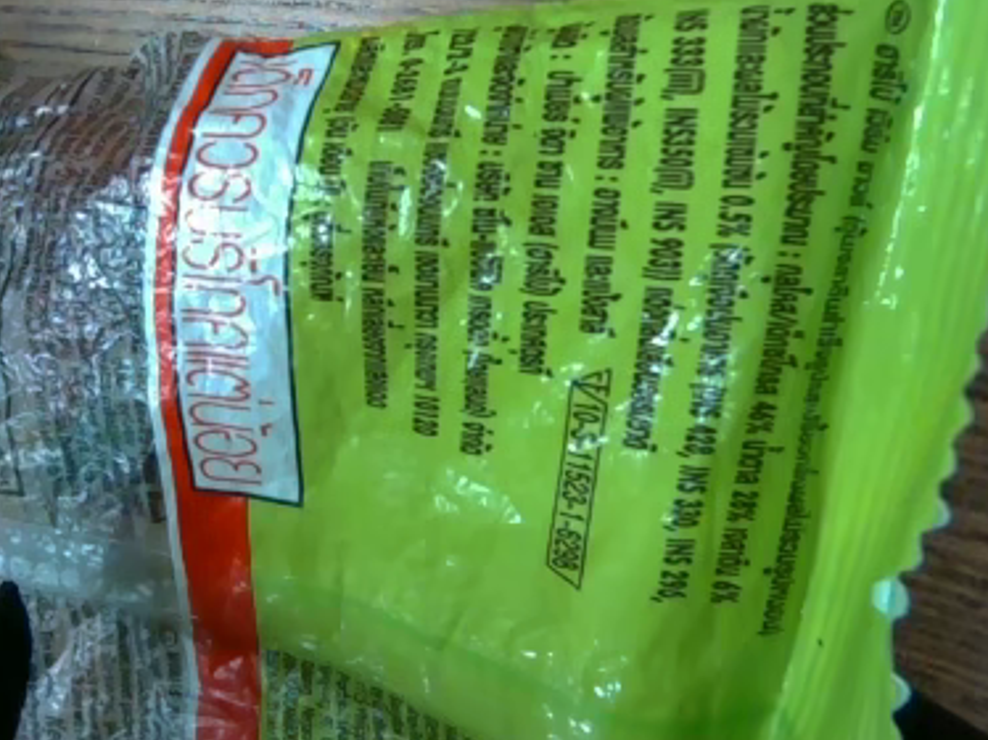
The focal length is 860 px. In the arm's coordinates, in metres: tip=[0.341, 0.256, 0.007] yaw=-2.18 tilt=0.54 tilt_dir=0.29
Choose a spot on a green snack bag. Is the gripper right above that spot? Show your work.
Green snack bag: pixel (439, 326)
Spot straight below the gripper: (373, 634)
Offset right in the image ≈ 0.013 m
Offset up in the image ≈ 0.036 m
Image right, in the arm's axes = (cos(yaw), sin(yaw)) = (cos(-2.18), sin(-2.18)) = (-0.572, -0.820)
Image up, in the arm's axes = (-sin(yaw), cos(yaw)) = (0.820, -0.572)
Move = offset right × image right + offset up × image up = 0.013 × (-0.572, -0.820) + 0.036 × (0.820, -0.572) = (0.022, -0.031) m
Goal = tip + move = (0.341, 0.256) + (0.022, -0.031) = (0.363, 0.225) m
Distance to move = √(0.022² + (-0.031)²) = 0.038 m
Lined up (within 0.02 m)? 0.038 ≥ 0.02, so no
